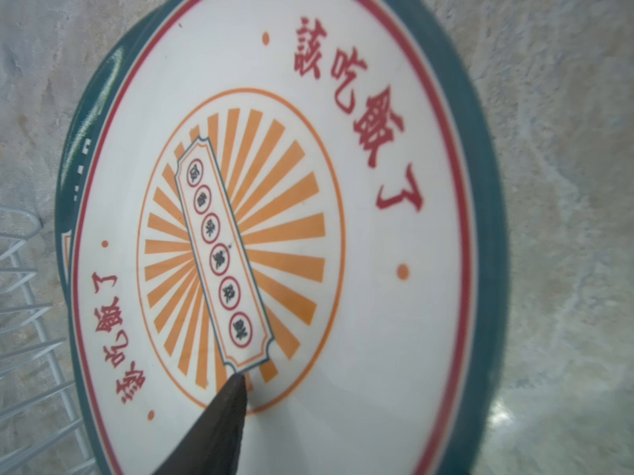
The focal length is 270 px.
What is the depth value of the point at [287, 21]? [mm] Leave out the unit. 91
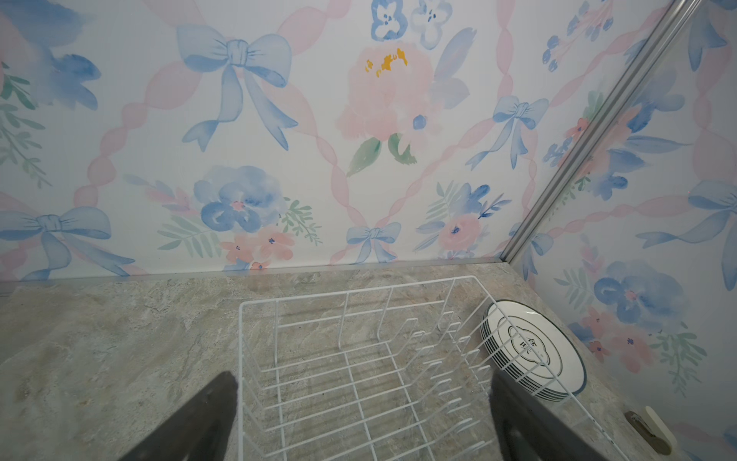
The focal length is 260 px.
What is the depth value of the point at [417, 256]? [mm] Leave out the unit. 741
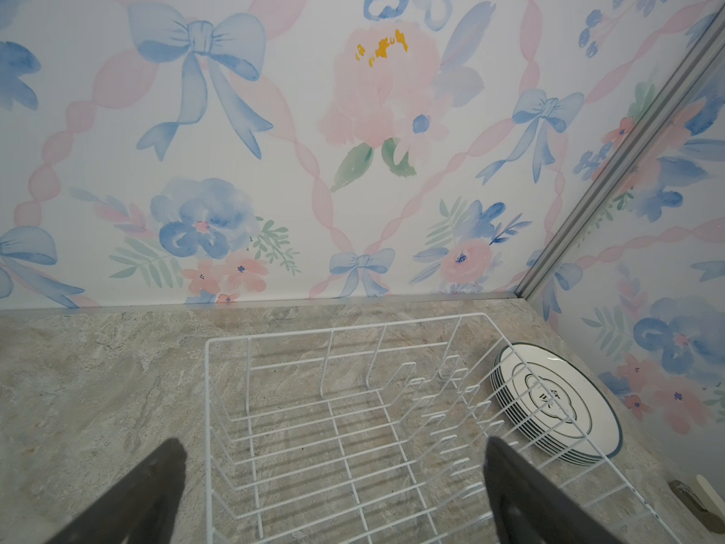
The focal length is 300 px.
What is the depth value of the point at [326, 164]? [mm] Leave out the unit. 482
